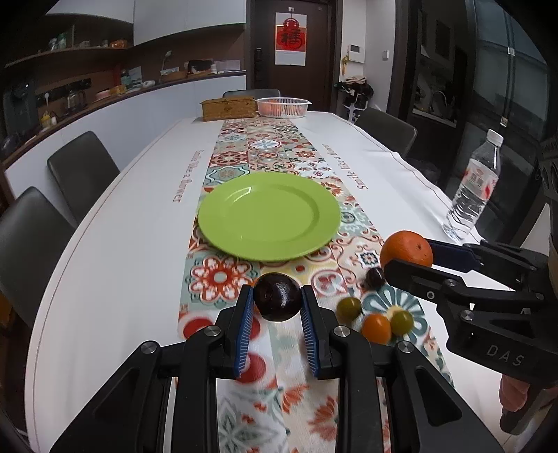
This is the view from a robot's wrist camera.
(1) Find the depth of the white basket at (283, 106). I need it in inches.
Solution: 33 in
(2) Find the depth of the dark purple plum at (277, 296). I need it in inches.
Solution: 4 in
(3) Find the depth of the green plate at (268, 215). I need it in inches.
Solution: 13 in
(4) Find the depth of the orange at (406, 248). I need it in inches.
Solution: 5 in
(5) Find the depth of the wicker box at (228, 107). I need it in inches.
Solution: 33 in
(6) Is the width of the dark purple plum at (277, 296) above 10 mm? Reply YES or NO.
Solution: YES
